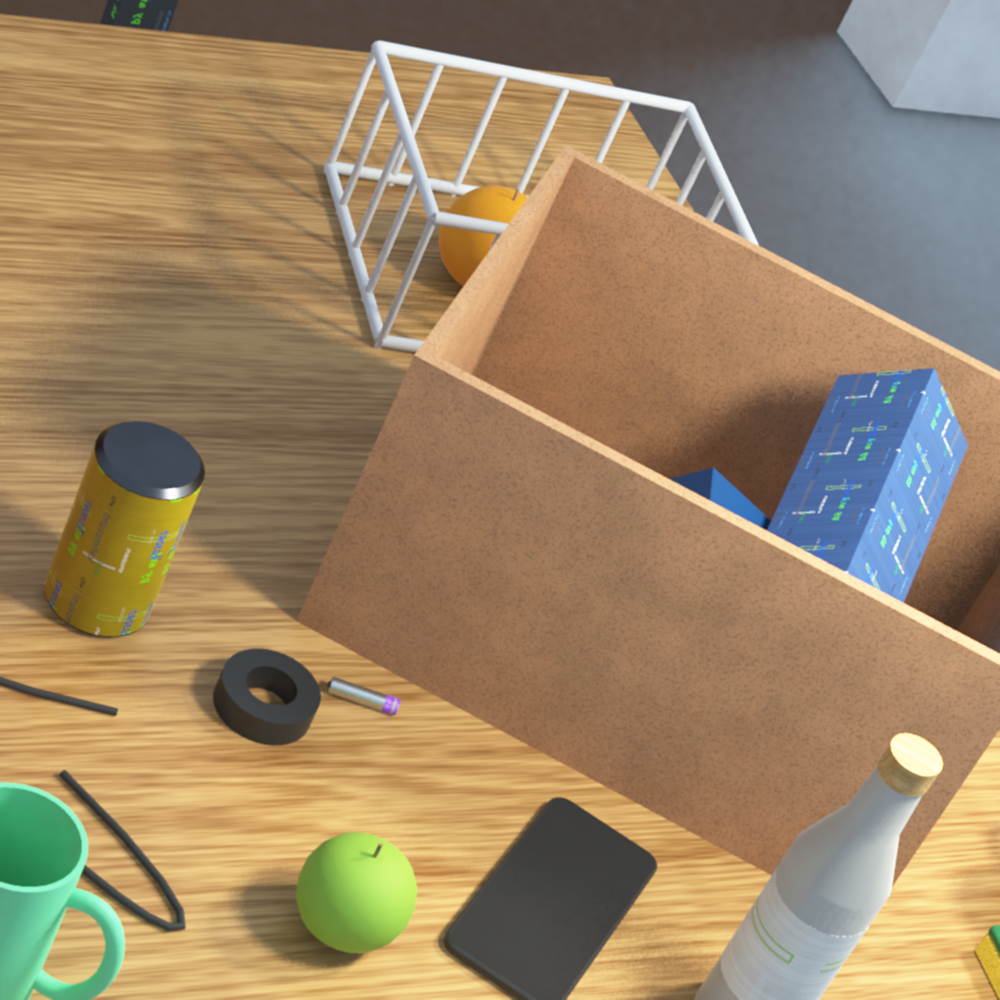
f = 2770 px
Q: What is the distance between the camera and the spot at column 665, row 804? Measure in m. Reply in plain English.
A: The spot at column 665, row 804 sits about 1.71 metres away.
Q: Which is nearer to the camera, would you say: the box at column 874, row 477 or the mug at column 37, row 913? Reply in plain English.
A: Should be the mug.
Q: What is the direct line distance between the phone at column 551, row 903 and the battery at column 363, row 695? Measure in m. Reply in plain English.
A: Roughly 0.18 metres.
Q: Which is farther out, the spot at column 87, row 566 or the spot at column 845, row 170? Reply in plain English.
A: The spot at column 845, row 170 is the more distant one.
